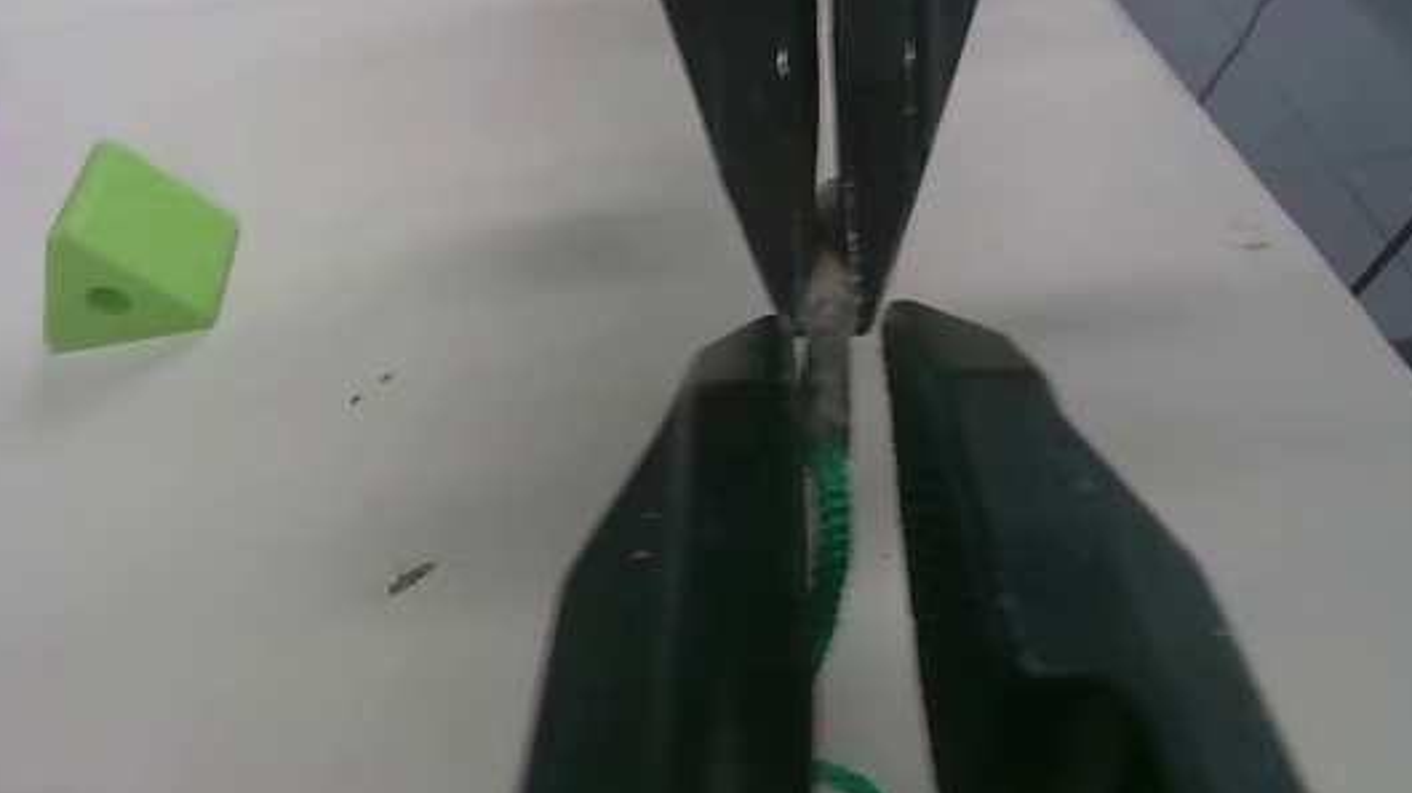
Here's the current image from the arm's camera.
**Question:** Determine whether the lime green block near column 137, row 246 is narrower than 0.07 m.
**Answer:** yes

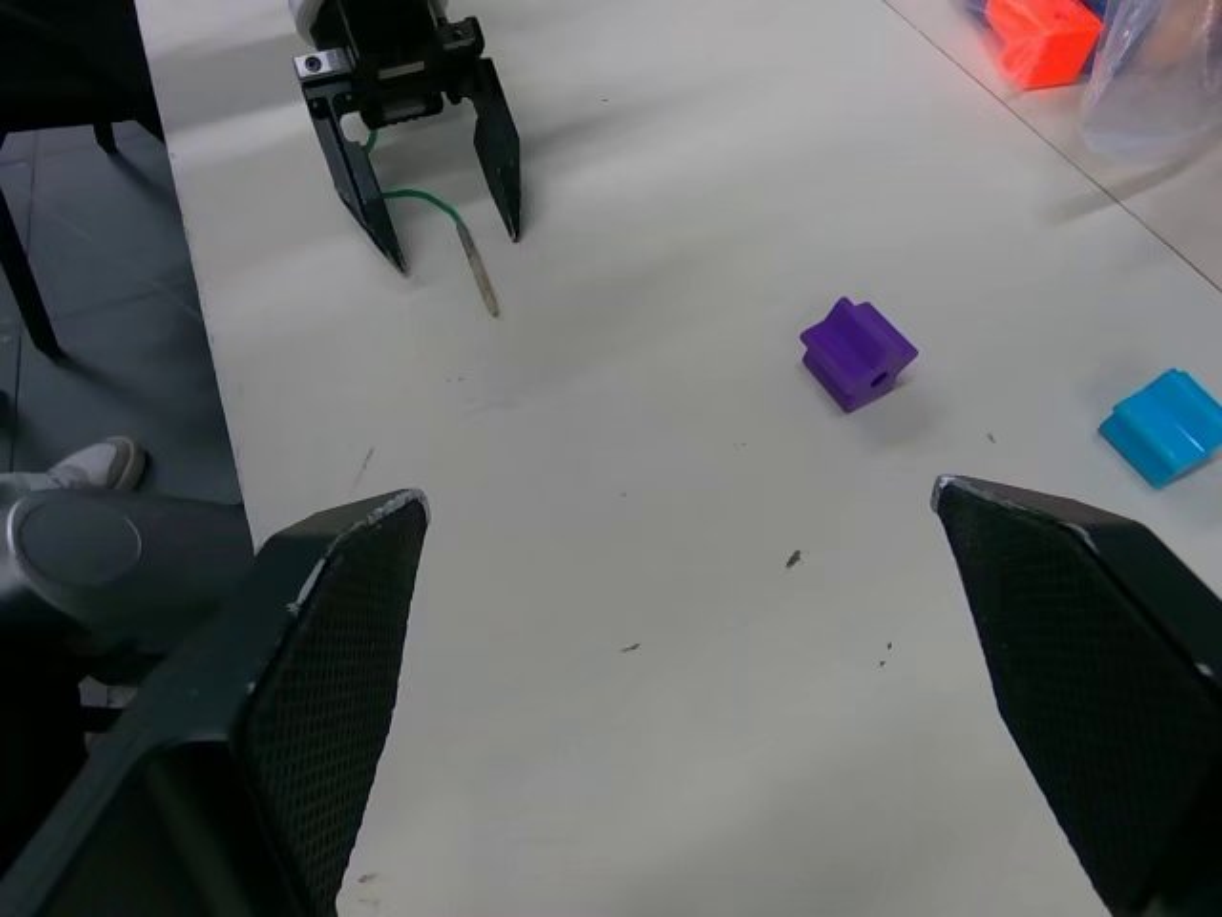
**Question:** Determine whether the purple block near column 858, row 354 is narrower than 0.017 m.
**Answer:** no

